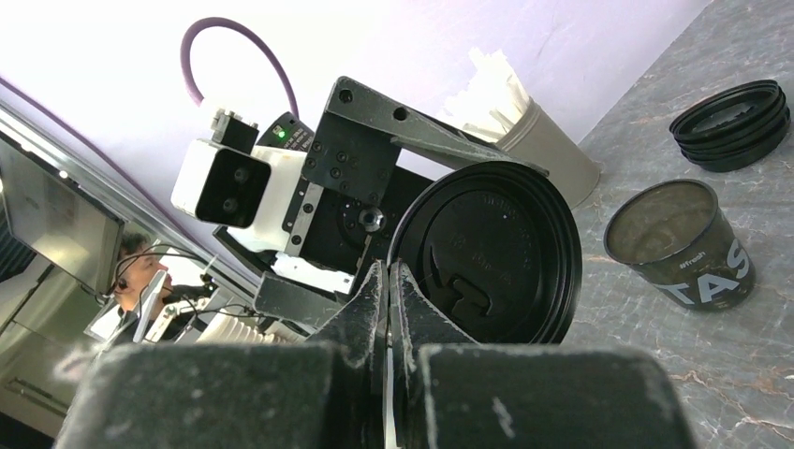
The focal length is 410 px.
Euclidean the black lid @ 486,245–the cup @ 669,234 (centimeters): 26.3
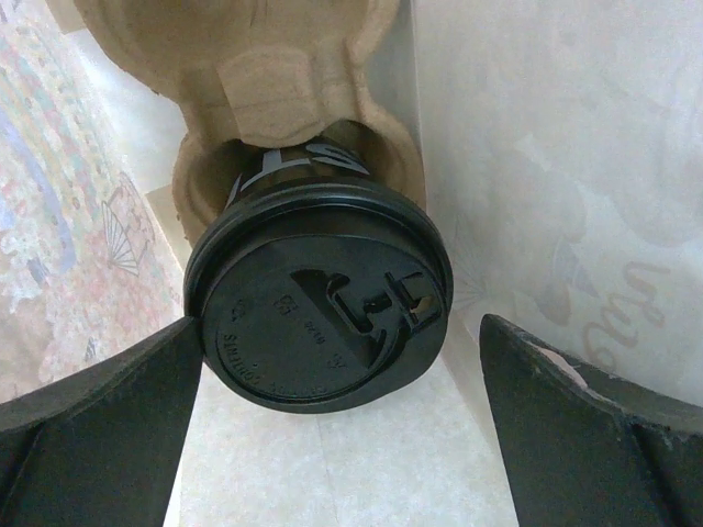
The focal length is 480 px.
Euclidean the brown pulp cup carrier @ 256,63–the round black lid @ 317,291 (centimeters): 9.1
